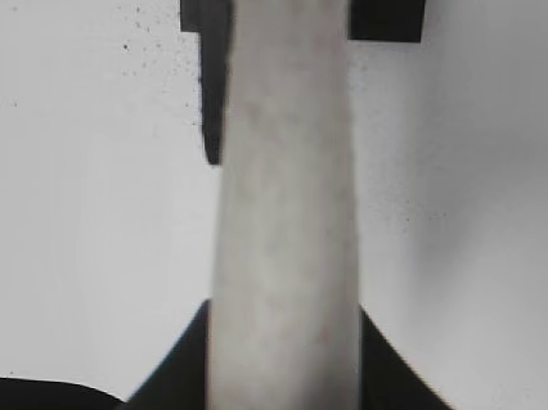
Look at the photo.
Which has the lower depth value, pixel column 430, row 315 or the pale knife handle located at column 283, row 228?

The pale knife handle located at column 283, row 228.

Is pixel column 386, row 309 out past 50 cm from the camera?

No.

